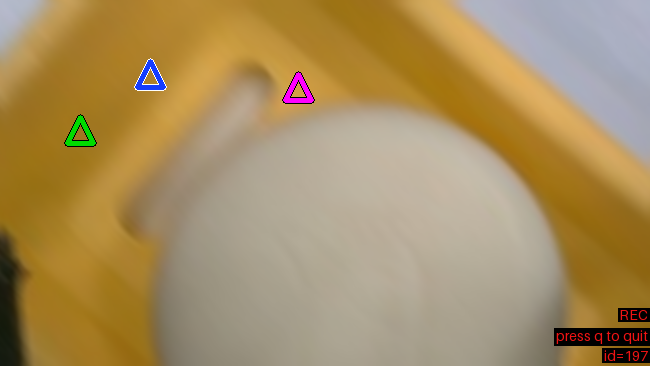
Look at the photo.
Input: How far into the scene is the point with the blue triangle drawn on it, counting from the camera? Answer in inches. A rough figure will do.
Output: 5
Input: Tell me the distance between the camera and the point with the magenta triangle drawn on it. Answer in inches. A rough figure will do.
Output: 6
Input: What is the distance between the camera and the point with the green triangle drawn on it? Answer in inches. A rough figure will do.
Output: 5
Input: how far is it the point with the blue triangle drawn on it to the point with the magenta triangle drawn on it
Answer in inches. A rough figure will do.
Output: 1
